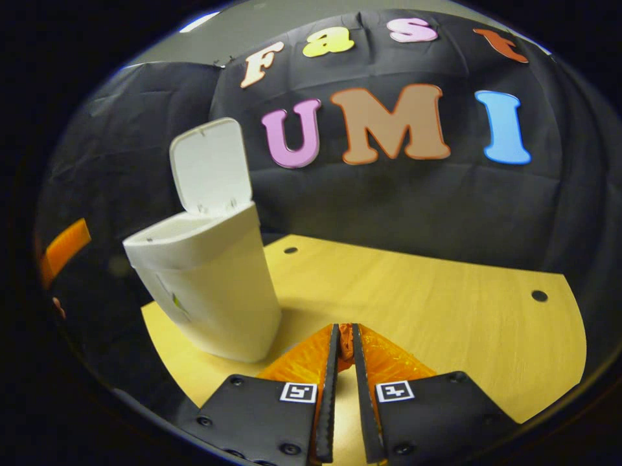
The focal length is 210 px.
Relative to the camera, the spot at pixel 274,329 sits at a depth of 36 cm.
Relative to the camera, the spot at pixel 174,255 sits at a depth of 21 cm.
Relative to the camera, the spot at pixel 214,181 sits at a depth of 38 cm.
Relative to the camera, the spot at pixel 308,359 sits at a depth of 9 cm.
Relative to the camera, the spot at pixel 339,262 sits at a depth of 64 cm.
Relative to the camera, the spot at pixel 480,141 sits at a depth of 42 cm.
